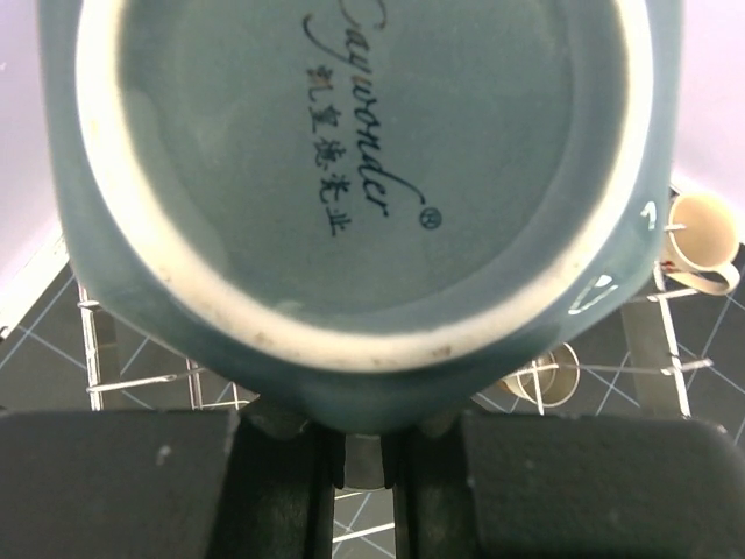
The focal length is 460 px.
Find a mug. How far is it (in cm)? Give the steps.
Pixel: (702, 239)
Edge pixels: (696, 289), (714, 195)
Size in the image = sqrt((714 - 696)**2 + (289 - 195)**2) = 96 px
Physical size ~ 10.9 cm
Distance from the camera = focal length * physical size / size in the image = 460 * 10.9 / 96 = 52.2 cm
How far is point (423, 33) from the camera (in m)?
0.067
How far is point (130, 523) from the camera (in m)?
0.030
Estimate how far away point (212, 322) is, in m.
0.062
